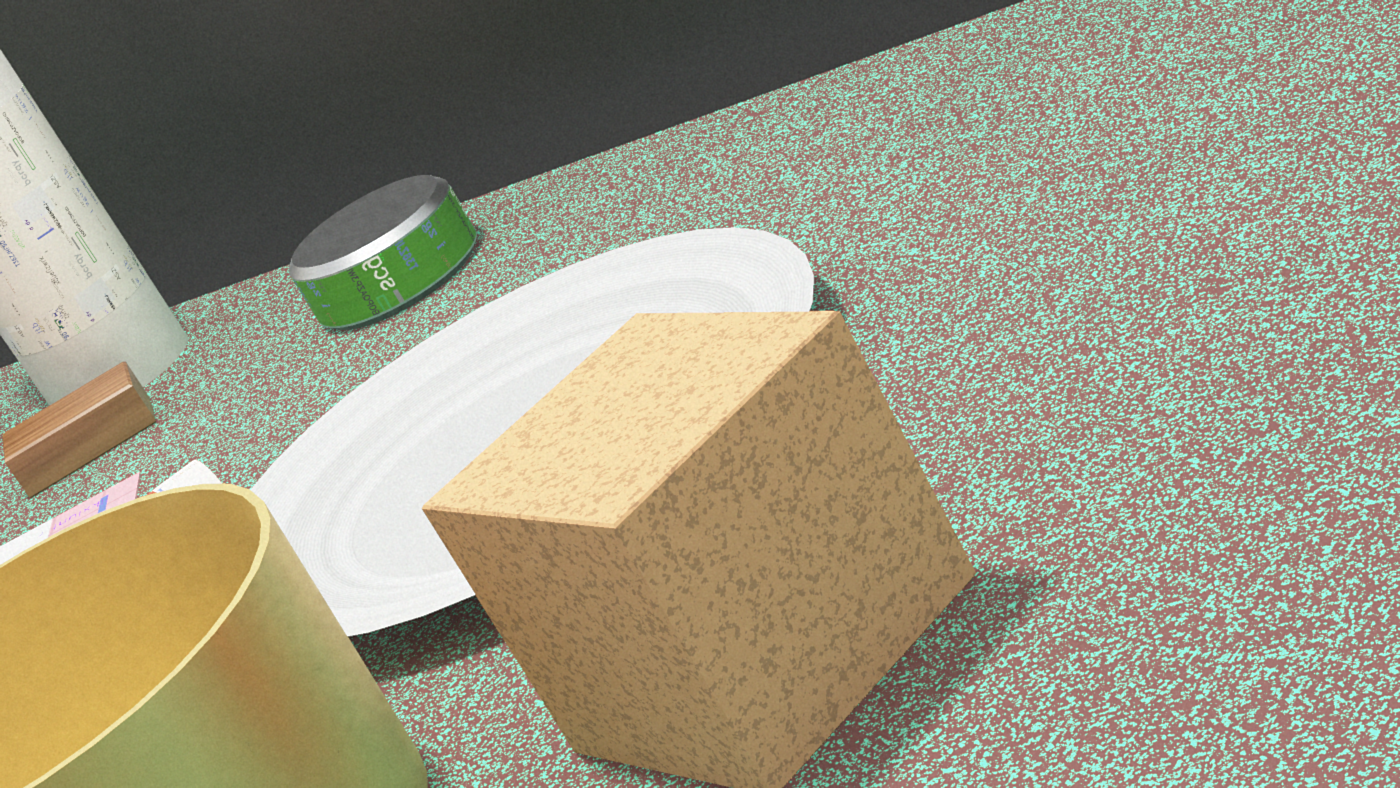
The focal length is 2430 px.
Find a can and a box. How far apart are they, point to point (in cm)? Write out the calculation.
Can: at (383, 252), depth ≈ 109.0 cm
Box: at (706, 543), depth ≈ 61.5 cm
Gap in the image plane ≈ 17.6 cm
Depth gap = 109.0 - 61.5 = 47.5 cm
Total distance = √(gap in the image plane² + depth gap²) = √(17.6² + 47.5²) = 50.7 cm
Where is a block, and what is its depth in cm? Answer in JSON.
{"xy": [77, 429], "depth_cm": 112.6}
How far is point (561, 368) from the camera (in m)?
0.94
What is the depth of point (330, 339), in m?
1.12
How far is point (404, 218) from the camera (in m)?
1.10
